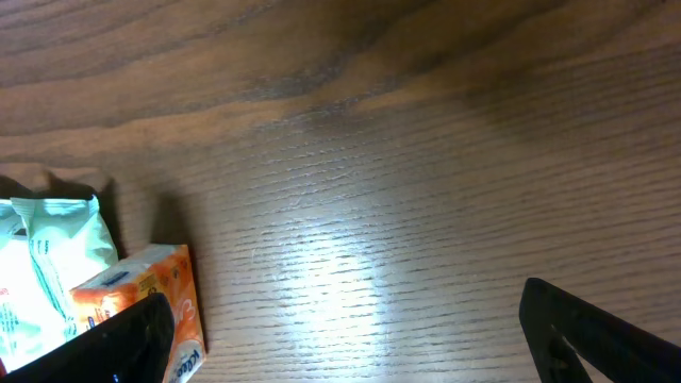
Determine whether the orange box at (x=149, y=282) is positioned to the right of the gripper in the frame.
no
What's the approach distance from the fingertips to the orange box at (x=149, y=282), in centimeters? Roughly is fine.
5 cm
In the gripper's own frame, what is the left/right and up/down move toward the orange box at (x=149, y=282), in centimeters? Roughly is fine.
8 cm to the left, 3 cm down
